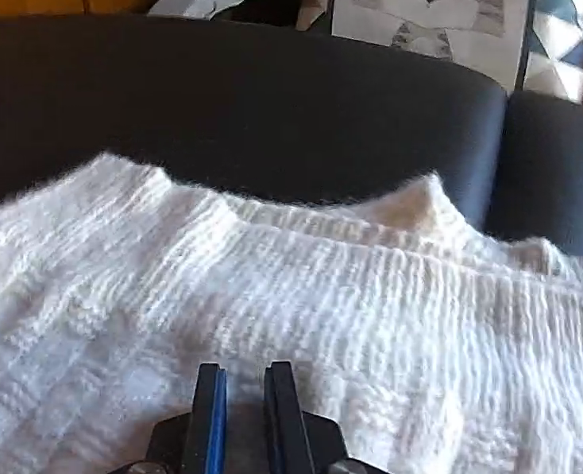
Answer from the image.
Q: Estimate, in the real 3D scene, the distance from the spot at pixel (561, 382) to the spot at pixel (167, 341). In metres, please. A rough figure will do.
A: Roughly 0.12 m
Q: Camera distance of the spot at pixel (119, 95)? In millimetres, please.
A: Roughly 330 mm
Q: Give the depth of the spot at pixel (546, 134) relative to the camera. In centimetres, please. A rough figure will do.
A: Roughly 30 cm
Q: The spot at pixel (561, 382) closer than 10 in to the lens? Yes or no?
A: Yes
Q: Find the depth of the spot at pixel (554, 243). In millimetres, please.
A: Roughly 223 mm
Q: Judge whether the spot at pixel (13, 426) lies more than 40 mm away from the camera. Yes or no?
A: Yes
